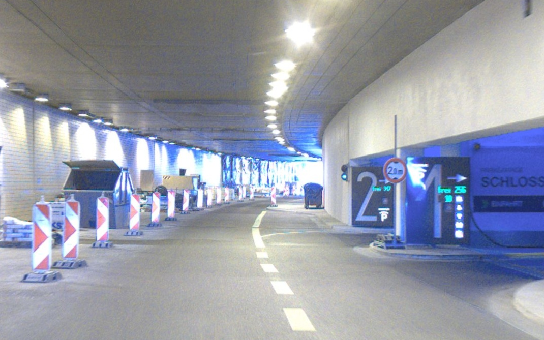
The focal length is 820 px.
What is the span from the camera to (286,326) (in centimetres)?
906

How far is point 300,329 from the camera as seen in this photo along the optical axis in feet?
29.3

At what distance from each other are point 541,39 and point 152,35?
8.21m

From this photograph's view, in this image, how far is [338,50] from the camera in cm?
1871

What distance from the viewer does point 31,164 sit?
29.6 meters

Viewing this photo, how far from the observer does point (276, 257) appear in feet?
58.2

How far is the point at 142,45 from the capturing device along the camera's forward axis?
716 inches

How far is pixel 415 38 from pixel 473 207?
5137 mm

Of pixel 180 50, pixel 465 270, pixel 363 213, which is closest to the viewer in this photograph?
pixel 465 270

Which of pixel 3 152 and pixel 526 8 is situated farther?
pixel 3 152

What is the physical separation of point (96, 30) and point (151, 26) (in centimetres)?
111

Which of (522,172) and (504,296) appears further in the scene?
(522,172)

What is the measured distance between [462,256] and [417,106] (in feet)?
11.0

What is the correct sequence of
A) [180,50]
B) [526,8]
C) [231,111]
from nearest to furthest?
[526,8] → [180,50] → [231,111]

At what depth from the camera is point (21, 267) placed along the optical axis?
47.7 feet

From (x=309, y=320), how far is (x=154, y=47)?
10.3 metres

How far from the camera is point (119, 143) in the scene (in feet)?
153

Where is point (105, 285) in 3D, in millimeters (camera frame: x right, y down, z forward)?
(-2520, 1674, 12285)

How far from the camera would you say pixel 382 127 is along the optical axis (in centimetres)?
2316

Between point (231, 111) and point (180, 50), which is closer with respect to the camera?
point (180, 50)

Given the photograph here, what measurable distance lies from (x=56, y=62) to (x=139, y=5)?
7.33m

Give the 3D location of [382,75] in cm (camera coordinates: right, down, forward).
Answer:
(303, -247, 2303)

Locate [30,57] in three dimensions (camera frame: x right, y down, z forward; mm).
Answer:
(-5950, -2650, 19871)
